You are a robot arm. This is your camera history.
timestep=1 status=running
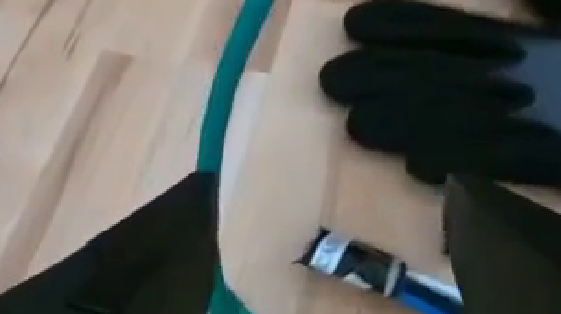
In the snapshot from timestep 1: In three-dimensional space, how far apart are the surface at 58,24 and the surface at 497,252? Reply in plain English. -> The direct distance between the surface at 58,24 and the surface at 497,252 works out to 28.0cm.
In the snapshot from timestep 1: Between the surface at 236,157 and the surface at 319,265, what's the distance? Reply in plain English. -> The straight-line distance between the surface at 236,157 and the surface at 319,265 is 6.7cm.
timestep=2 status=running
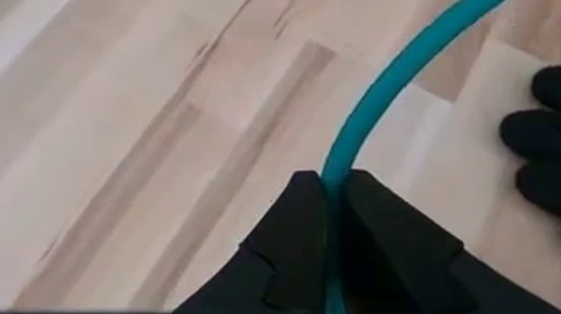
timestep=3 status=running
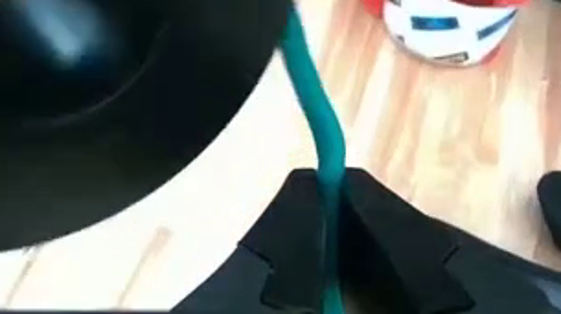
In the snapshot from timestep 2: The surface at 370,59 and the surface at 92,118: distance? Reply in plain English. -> The Euclidean distance from the surface at 370,59 to the surface at 92,118 measures 15.3cm.
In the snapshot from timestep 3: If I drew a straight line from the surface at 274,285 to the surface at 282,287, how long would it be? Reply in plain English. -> Measured in 3D, the distance from the surface at 274,285 to the surface at 282,287 is 0.1cm.
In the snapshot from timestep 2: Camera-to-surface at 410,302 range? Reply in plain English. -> The depth of the surface at 410,302 is 6.3cm.
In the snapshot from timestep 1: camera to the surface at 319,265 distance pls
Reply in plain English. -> From the lens, the surface at 319,265 is about 22.6cm away.
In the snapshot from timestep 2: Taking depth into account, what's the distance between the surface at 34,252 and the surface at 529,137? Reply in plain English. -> The surface at 529,137 lies at a distance from the surface at 34,252 of about 24.5cm.
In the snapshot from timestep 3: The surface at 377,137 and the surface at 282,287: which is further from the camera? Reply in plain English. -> As for the surface at 377,137 and the surface at 282,287, the farther away is the surface at 377,137.
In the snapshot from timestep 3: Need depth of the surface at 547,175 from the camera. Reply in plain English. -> The scene depth at the surface at 547,175 is 33.3cm.
